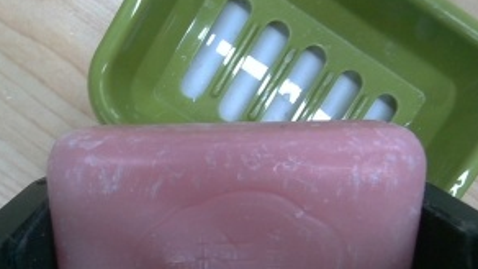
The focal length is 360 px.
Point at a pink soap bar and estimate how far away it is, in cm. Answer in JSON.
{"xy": [234, 227], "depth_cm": 6.8}
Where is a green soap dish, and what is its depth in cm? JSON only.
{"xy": [221, 51], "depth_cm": 13.9}
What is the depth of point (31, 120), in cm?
14.9
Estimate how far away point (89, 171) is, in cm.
6.6
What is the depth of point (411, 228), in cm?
7.1
